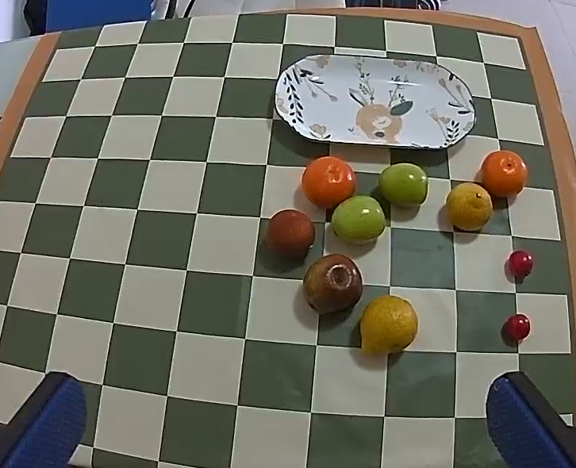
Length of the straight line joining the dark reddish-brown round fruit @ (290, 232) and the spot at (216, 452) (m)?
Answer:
0.259 m
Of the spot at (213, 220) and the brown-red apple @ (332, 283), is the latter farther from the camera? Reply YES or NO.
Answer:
NO
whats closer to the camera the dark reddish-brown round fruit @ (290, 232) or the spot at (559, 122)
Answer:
The dark reddish-brown round fruit @ (290, 232)
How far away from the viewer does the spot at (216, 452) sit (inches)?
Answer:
19.3 in
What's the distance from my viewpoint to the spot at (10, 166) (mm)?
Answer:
650 mm
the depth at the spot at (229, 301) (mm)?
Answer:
559 mm
